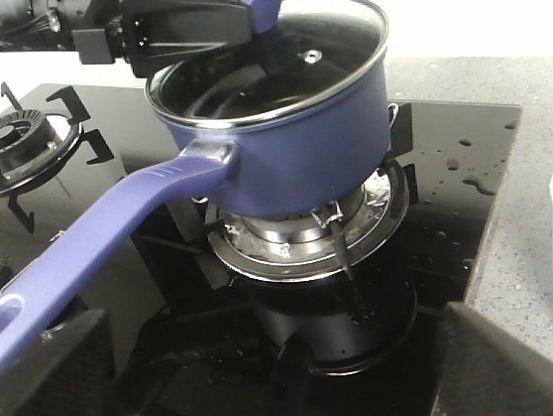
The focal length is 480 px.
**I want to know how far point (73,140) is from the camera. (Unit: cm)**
63.5 centimeters.

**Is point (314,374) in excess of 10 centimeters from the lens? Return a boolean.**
True

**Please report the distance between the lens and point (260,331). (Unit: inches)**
13.8 inches.

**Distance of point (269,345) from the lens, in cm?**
33.9 centimeters.

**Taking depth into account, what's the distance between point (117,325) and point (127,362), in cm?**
4.1 centimeters.

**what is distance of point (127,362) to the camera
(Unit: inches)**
14.2 inches.

